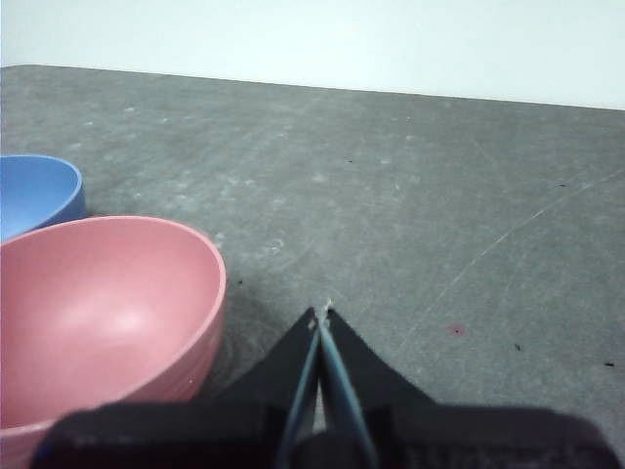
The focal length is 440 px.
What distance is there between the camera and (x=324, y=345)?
0.11 metres

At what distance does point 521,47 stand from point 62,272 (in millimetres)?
674

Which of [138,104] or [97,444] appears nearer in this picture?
[97,444]

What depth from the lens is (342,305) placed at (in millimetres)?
313

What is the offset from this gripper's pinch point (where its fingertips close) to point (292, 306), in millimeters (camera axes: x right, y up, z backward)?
(-20, -26, -179)

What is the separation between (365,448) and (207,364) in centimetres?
14.5

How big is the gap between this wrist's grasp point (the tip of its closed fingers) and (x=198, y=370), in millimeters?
86

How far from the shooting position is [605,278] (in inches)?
13.09

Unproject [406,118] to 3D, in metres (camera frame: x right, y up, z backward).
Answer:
(0.125, 0.166, -0.637)

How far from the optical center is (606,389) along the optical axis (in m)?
0.25

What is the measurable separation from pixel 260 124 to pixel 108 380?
43.6 centimetres

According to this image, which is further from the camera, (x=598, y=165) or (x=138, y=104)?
(x=138, y=104)

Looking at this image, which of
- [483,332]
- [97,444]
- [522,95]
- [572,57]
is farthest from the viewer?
[522,95]

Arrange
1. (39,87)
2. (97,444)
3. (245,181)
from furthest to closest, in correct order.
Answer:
(39,87) → (245,181) → (97,444)

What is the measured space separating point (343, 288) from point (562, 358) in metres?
0.15

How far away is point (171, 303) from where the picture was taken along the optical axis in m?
0.28

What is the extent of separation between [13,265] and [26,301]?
0.077 feet

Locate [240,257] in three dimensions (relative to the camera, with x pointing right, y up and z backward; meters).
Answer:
(-0.065, -0.020, -0.360)

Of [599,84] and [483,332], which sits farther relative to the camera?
[599,84]

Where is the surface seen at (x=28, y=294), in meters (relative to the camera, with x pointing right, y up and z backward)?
(-0.173, -0.037, -0.263)

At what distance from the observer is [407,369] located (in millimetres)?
266

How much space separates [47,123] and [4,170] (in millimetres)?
318

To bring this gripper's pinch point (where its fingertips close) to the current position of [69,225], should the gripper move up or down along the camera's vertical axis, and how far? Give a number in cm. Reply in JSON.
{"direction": "up", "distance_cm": 3.1}

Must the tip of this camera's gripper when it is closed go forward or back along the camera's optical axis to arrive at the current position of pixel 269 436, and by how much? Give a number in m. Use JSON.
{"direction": "back", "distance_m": 0.073}

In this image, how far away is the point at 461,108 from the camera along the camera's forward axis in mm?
670

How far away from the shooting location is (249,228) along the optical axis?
397 millimetres

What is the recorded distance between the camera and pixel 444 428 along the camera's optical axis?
0.06 metres
